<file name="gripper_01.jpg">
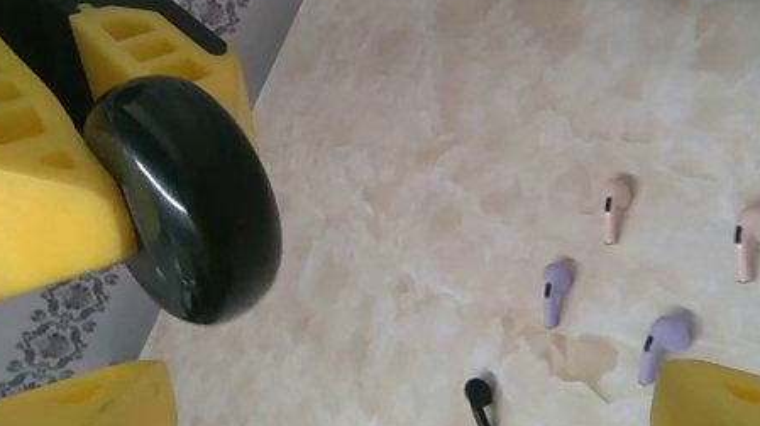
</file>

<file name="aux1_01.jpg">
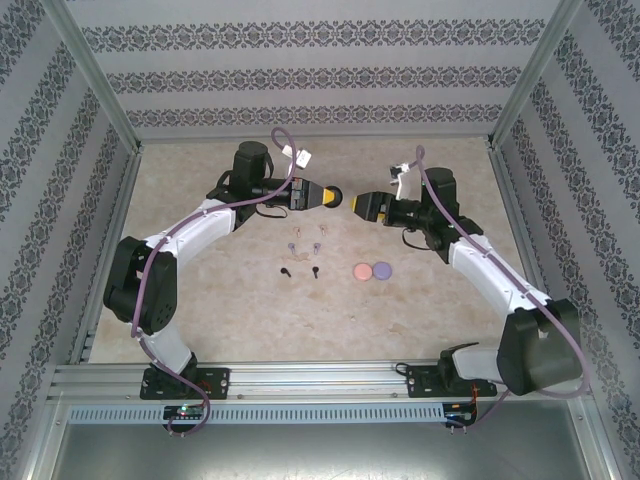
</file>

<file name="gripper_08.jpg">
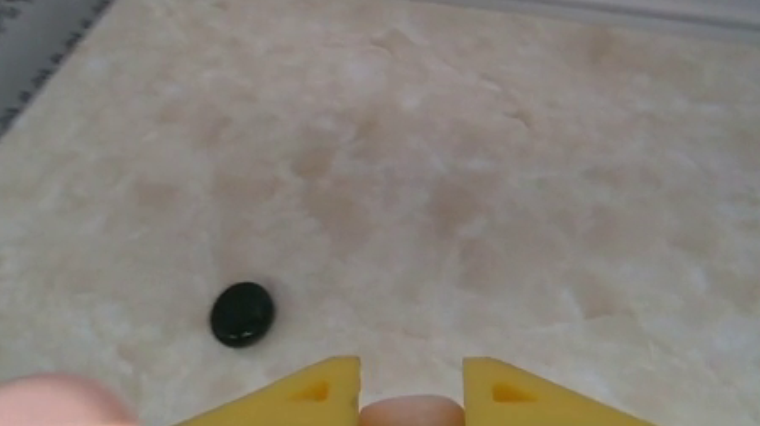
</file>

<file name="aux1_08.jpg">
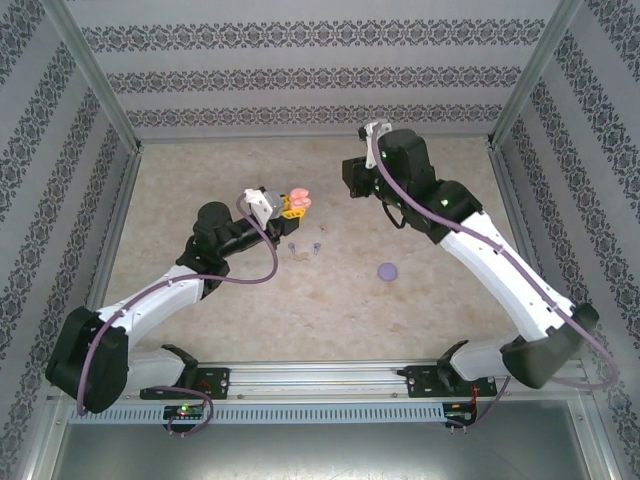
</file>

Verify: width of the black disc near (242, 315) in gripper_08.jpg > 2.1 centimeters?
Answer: Yes
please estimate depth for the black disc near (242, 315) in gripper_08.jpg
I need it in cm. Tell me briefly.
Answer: 48.0 centimeters, roughly.
